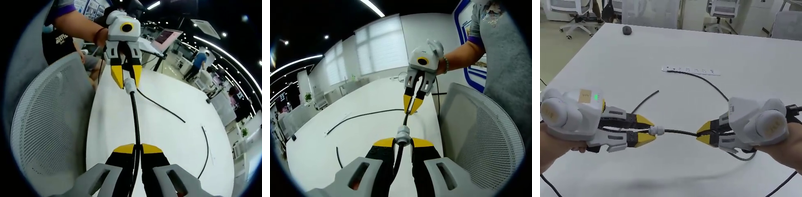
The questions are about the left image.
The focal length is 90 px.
Q: Which would the camera see as farther away: the gland located at <128, 85> or the counter located at <164, 139>?
A: The counter
Q: Give me the depth of point <184, 91>. In mm, please.
A: 614 mm
Q: Tell me the distance from the viewpoint to point <208, 91>. In mm, please.
A: 2061 mm
Q: What's the camera's distance to point <208, 113> in mm?
A: 550 mm
